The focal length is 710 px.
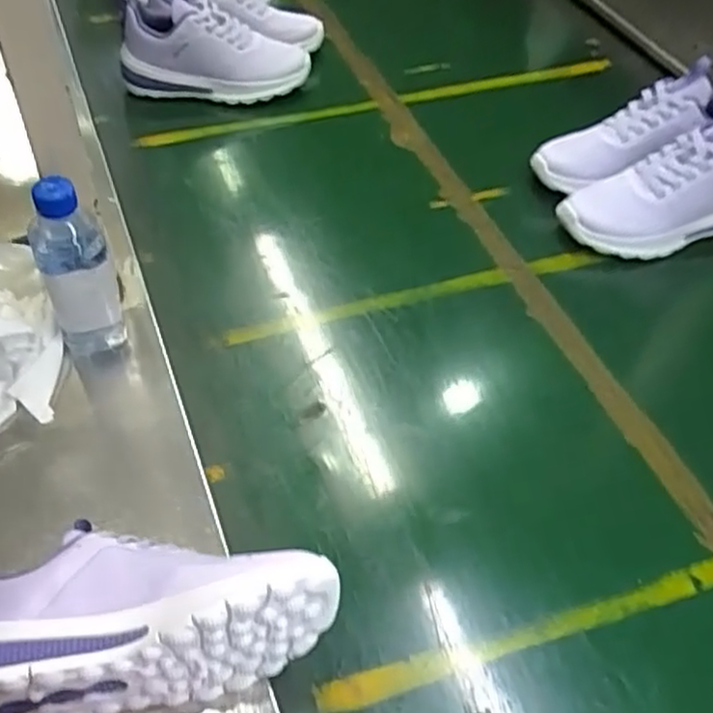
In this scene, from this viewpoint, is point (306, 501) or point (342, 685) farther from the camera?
point (306, 501)

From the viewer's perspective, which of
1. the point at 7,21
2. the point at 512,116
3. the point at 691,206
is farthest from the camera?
the point at 512,116

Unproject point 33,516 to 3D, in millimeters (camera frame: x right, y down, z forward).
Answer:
(-247, 122, 514)

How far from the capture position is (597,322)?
0.86m

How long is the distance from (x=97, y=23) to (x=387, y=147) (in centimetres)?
48.4

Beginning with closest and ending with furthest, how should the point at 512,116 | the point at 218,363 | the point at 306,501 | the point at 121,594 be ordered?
the point at 121,594 < the point at 306,501 < the point at 218,363 < the point at 512,116

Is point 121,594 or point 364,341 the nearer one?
point 121,594

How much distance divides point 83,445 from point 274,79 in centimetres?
56.2

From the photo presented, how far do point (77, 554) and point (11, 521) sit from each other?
0.373ft

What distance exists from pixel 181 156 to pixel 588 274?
489mm

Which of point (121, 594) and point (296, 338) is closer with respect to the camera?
point (121, 594)

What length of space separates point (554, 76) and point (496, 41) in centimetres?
28.0

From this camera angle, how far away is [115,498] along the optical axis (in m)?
0.53

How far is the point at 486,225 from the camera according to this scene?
82.2 cm

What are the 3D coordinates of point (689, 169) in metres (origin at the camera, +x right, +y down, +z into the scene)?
(0.331, -0.186, 0.780)

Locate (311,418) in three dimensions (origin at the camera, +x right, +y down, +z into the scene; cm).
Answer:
(-4.2, 5.6, 63.7)

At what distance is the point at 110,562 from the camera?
0.43m

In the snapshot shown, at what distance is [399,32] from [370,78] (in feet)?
1.09

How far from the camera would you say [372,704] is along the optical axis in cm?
47.9

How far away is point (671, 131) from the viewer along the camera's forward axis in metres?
0.82

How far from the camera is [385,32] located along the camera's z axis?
4.186 ft

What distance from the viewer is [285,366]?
2.203 feet

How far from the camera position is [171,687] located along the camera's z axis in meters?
0.42
